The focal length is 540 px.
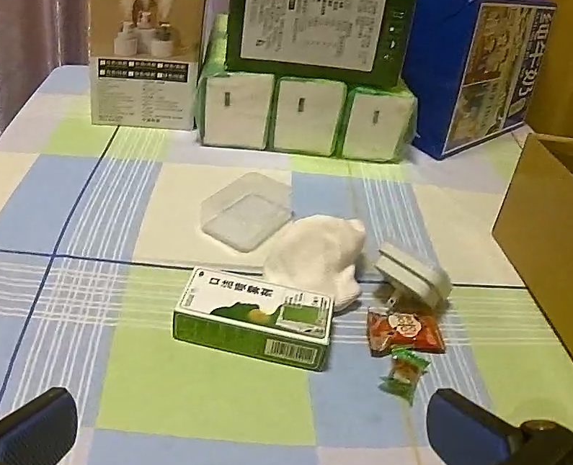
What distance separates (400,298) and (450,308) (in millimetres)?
49

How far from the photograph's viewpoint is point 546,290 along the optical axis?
0.478 meters

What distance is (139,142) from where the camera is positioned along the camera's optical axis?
0.623 metres

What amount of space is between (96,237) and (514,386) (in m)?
0.392

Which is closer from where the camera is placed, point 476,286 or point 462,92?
point 476,286

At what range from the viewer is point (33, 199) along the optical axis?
509 millimetres

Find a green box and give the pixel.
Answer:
(255, 326)

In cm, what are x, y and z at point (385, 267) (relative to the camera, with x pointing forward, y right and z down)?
(44.5, 8.3, 2.8)

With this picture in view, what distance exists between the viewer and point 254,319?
1.274 feet

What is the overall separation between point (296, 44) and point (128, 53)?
0.642ft

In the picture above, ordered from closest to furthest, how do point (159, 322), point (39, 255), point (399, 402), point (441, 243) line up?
1. point (399, 402)
2. point (159, 322)
3. point (39, 255)
4. point (441, 243)

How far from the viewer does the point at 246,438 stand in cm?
33.8

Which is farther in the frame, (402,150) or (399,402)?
(402,150)

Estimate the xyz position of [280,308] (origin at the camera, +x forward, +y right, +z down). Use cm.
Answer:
(40.2, -0.4, 5.7)

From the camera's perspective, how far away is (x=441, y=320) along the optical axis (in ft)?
1.512

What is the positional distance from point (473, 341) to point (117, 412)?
0.973 feet

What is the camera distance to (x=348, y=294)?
44.7 centimetres

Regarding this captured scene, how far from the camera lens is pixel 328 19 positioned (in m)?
0.558
